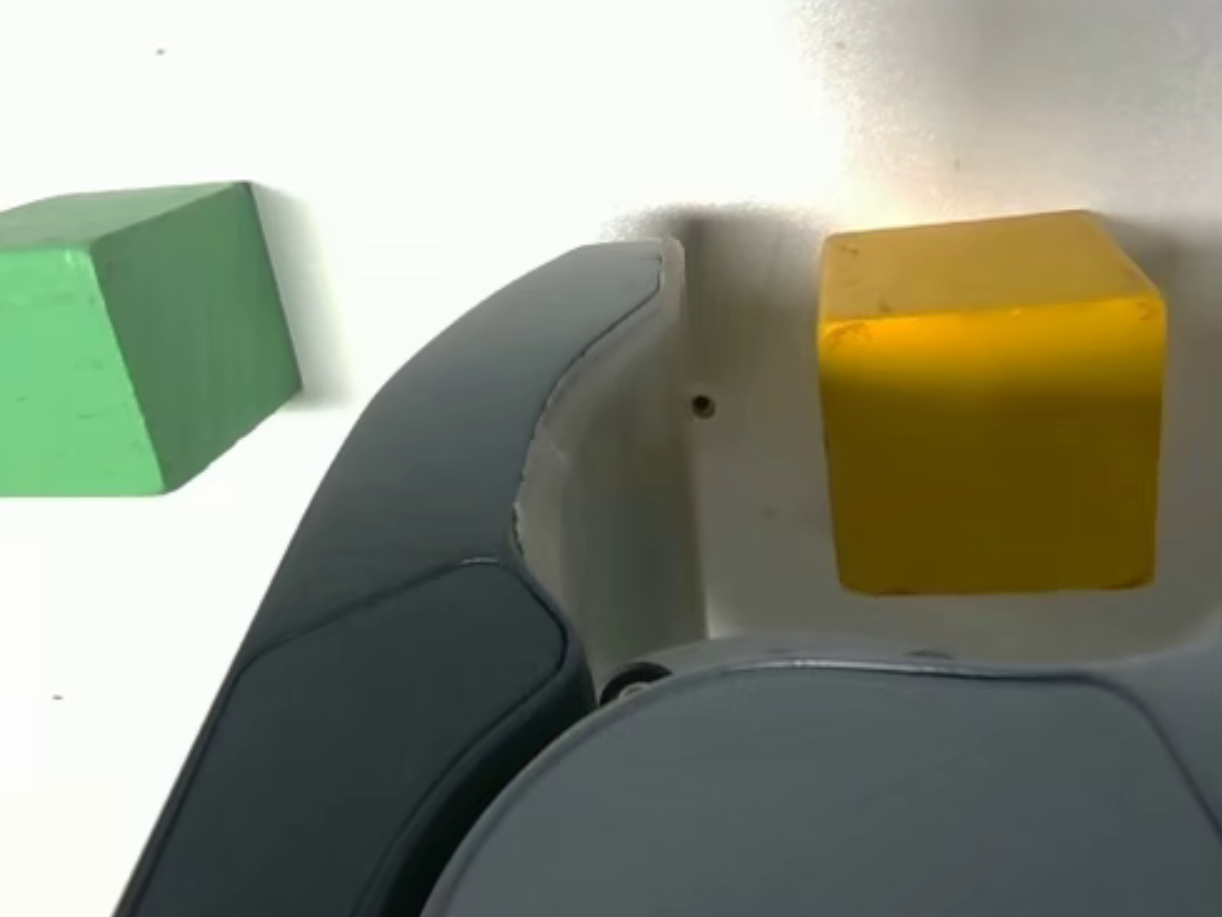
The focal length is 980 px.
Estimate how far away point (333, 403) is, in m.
0.18
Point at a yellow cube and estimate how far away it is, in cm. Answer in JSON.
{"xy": [990, 428], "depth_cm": 11.6}
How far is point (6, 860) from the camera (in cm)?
24.9
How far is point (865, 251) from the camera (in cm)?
14.1
